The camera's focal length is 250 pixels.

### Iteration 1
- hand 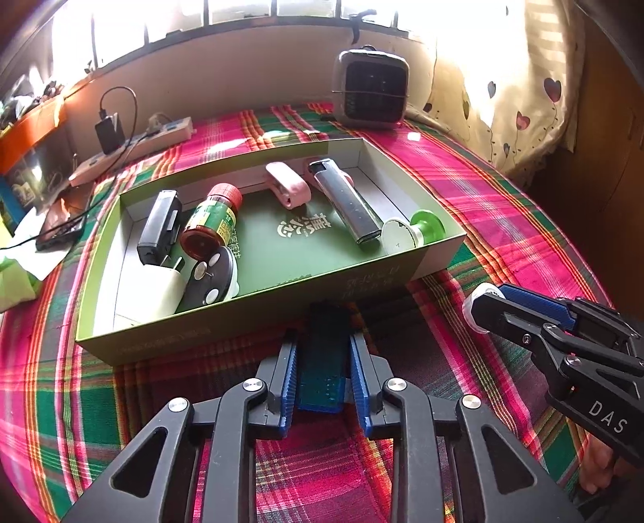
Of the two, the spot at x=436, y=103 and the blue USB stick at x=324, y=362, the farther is the spot at x=436, y=103.

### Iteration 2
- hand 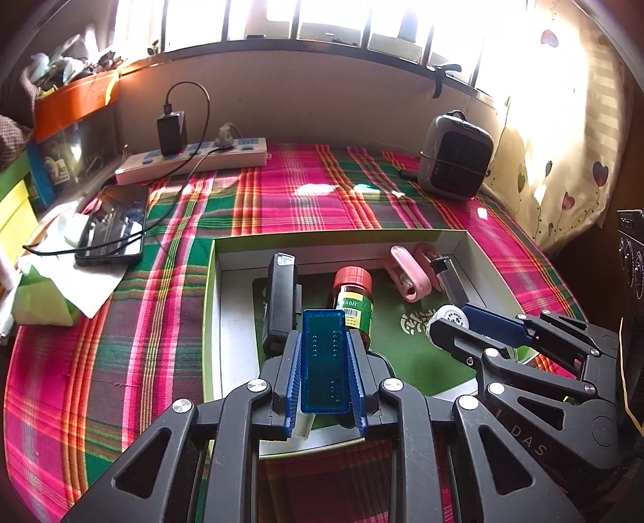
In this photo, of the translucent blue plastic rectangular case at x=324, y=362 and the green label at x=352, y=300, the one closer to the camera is the translucent blue plastic rectangular case.
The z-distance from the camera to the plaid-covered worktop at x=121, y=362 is thirteen centimetres.
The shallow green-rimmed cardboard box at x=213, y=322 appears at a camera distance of fourteen centimetres.

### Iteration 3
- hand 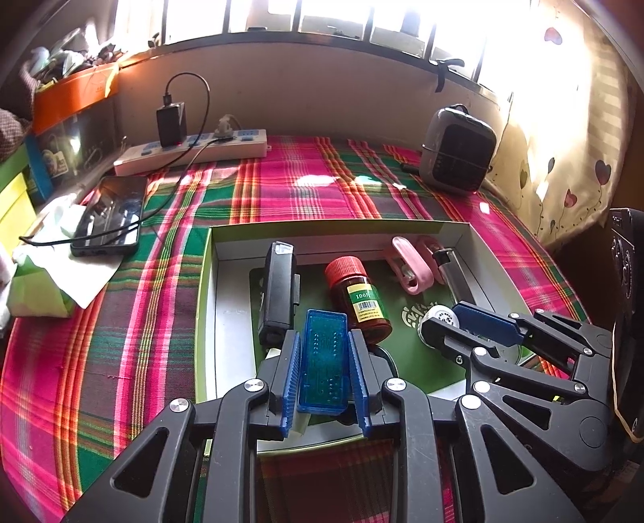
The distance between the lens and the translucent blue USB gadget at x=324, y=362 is eleven centimetres.
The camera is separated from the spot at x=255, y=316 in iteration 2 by seventeen centimetres.
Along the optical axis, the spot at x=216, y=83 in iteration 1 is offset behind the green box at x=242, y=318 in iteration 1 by twenty-six centimetres.

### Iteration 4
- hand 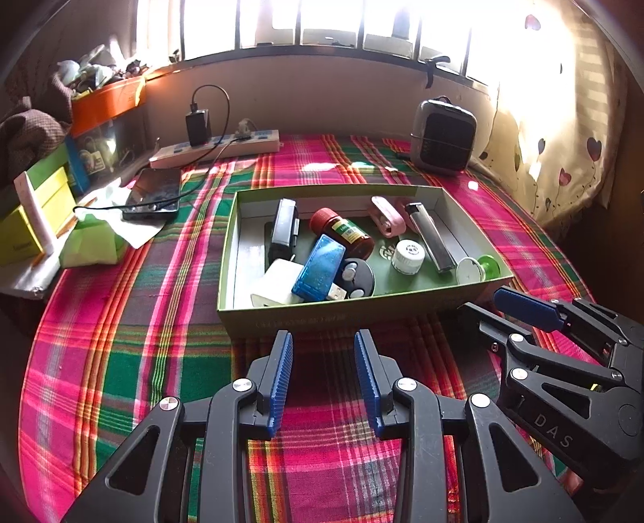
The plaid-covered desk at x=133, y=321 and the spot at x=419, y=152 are forty-six centimetres apart.
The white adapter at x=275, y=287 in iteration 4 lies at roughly seventeen centimetres from the camera.
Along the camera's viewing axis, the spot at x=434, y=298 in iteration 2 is twenty centimetres out.
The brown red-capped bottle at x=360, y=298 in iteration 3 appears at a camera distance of fourteen centimetres.
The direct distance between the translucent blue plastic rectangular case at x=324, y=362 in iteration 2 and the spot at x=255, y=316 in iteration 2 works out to seven centimetres.
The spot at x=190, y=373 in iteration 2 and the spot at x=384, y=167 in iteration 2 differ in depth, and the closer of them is the spot at x=190, y=373 in iteration 2.
